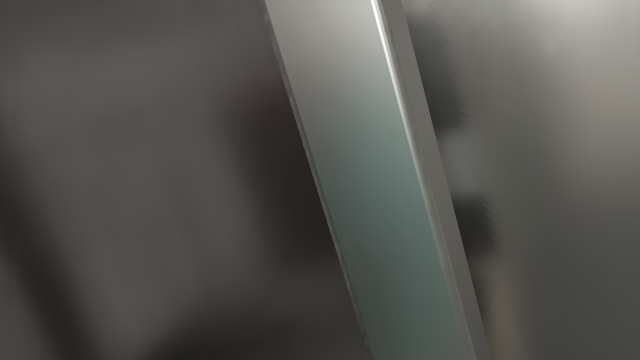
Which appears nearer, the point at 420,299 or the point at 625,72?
the point at 420,299

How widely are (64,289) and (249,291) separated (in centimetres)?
11.8

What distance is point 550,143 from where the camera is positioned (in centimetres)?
23.4

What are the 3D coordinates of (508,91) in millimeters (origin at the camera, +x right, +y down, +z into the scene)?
(76, -36, 232)

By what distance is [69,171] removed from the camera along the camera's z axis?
1.005 feet

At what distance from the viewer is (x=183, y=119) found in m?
0.277

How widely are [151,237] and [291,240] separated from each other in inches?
3.11

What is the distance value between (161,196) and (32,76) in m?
0.090

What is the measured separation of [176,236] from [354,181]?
0.170 meters

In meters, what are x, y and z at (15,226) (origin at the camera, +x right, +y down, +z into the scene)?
(-0.174, 0.027, 0.329)

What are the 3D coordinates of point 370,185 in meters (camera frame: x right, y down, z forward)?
(0.014, 0.001, 0.155)

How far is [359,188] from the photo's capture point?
0.156m

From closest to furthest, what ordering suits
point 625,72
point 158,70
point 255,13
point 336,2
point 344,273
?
1. point 336,2
2. point 344,273
3. point 625,72
4. point 255,13
5. point 158,70

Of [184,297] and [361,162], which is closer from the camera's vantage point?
[361,162]

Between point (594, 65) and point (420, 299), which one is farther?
point (594, 65)

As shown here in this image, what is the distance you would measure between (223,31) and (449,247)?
0.501ft

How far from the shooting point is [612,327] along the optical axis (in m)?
0.251

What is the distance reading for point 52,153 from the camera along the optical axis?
1.003ft

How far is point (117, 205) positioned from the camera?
0.305 meters

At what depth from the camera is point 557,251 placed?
24.7cm

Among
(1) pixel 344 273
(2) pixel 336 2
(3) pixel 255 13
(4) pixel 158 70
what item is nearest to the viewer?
(2) pixel 336 2

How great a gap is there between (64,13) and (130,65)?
0.134ft

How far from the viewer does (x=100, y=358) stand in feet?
1.130
